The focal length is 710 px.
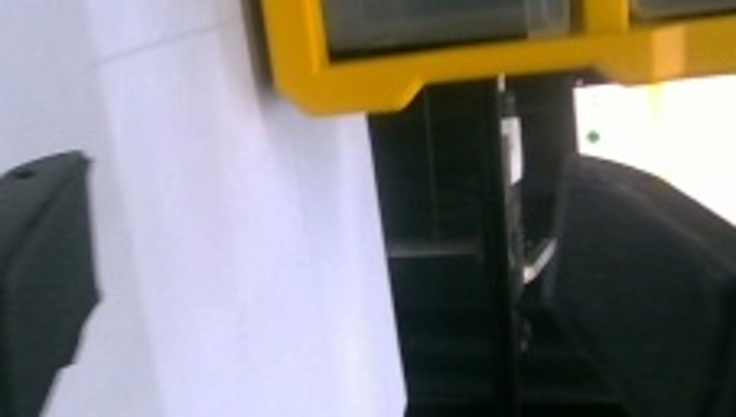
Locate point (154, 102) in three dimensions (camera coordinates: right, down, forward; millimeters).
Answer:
(-55, -27, 177)

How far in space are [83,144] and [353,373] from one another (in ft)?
0.802

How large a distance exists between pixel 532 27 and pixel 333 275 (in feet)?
0.519

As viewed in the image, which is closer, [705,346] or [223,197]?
[705,346]

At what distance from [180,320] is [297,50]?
0.328ft

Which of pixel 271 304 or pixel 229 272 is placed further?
pixel 271 304

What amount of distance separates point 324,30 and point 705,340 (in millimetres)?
186

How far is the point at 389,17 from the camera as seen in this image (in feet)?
0.784

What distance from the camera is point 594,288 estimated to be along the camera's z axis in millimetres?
98

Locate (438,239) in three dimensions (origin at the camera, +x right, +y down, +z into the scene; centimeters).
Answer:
(15.4, 7.0, 168.3)

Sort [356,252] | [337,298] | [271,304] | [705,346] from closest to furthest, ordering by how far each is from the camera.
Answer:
[705,346] → [271,304] → [337,298] → [356,252]

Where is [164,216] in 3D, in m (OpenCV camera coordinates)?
(-0.053, 0.002, 0.180)

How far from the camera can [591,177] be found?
0.099 metres

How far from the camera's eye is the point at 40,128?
132 mm

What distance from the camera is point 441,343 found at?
2007 mm

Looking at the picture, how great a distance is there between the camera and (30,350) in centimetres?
7.1

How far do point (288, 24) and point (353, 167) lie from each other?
6.40 inches

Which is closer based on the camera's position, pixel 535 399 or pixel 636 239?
pixel 636 239

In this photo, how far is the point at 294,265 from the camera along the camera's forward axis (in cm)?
28.1

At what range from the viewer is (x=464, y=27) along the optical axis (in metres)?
0.235

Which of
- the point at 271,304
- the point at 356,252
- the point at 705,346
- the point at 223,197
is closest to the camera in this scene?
the point at 705,346

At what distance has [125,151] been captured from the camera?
0.532ft

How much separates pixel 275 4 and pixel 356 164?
17.1 centimetres
